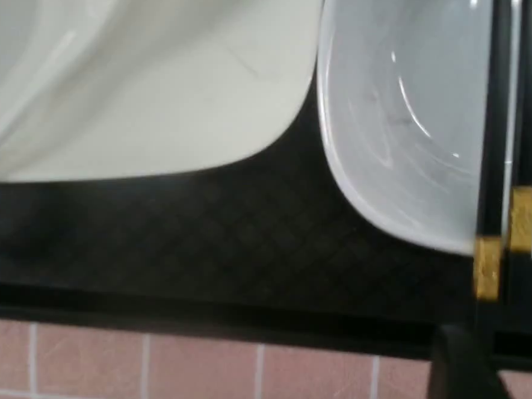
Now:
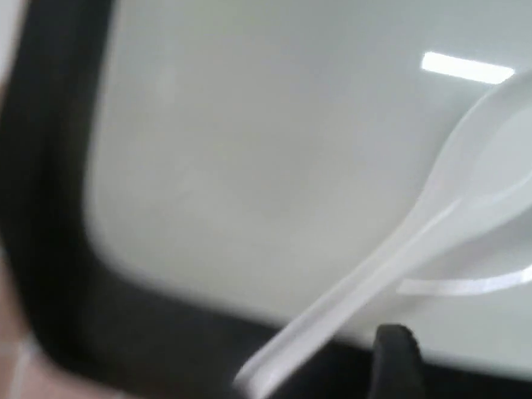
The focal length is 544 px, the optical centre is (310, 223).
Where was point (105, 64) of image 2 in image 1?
out of view
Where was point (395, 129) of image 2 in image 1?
out of view
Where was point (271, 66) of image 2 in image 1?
out of view
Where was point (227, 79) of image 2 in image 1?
out of view
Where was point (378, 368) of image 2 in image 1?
on the gripper
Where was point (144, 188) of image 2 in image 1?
out of view
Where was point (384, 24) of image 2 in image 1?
out of view
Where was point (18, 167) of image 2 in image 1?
out of view
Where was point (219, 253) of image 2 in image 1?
out of view
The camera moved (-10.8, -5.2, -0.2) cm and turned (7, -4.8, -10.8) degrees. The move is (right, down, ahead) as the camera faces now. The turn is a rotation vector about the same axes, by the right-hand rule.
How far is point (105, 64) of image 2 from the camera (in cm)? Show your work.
Same point in image 1: out of view, so can't triangulate
Depth by eye ≈ 23.8 cm
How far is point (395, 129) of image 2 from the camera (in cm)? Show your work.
Same point in image 1: out of view, so can't triangulate
Depth by eye ≈ 22.6 cm
